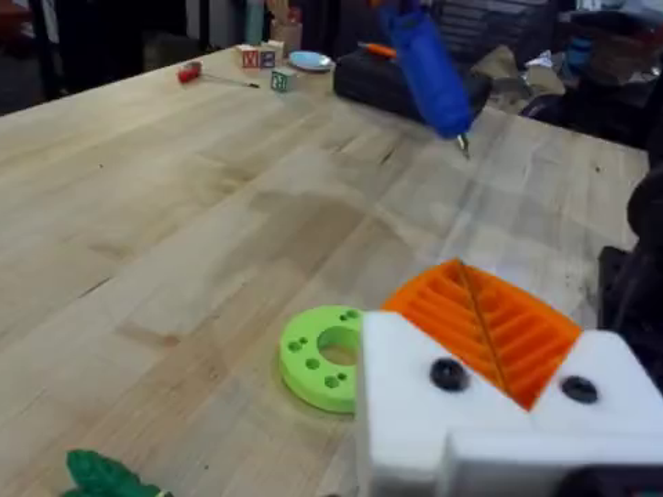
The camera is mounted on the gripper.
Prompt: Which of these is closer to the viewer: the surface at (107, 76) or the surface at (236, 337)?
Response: surface at (236, 337)

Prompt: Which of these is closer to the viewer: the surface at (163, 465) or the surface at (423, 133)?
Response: surface at (163, 465)

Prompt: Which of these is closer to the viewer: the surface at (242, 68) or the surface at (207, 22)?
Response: surface at (242, 68)

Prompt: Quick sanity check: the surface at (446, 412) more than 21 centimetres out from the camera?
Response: nope

